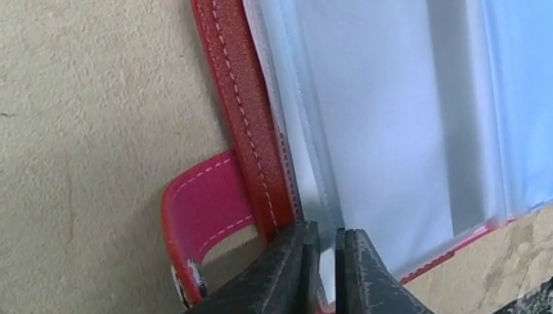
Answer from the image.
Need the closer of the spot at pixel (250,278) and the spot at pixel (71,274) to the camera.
The spot at pixel (250,278)
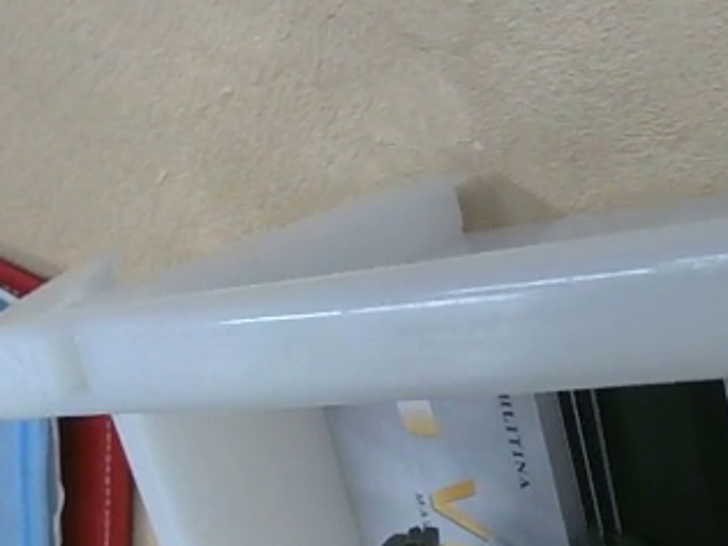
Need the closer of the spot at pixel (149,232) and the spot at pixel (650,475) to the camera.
The spot at pixel (650,475)
